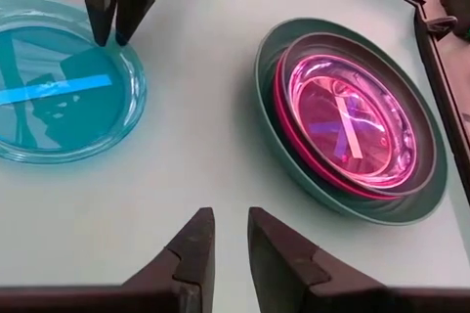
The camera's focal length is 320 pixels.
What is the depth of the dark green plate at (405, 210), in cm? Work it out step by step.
Physical size ≈ 24.7 cm
Opposite edges: (264, 40), (433, 209)
Apparent size = √((433 − 264)² + (209 − 40)²) = 239 px
Depth = focal length × physical size / apparent size = 320 × 24.7 / 239 = 33.1 cm
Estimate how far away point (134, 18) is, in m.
0.282
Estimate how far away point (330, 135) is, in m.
0.323
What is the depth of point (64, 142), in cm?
25.6
